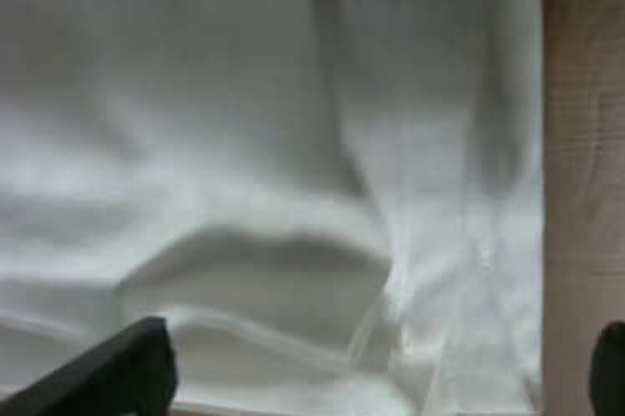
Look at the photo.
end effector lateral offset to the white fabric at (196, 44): left: 41 mm
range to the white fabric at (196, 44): 118 mm
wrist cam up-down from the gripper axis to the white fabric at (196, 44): up: 43 mm
